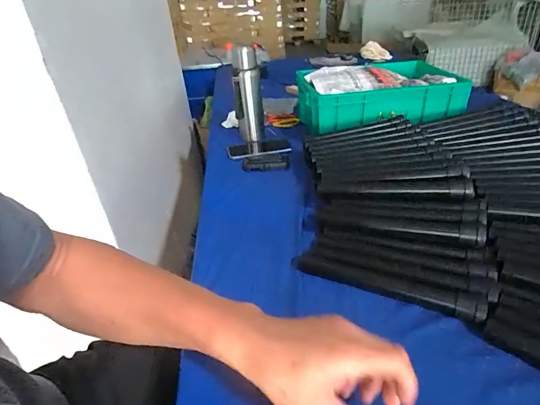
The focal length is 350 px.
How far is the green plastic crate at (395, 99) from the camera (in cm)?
96.7
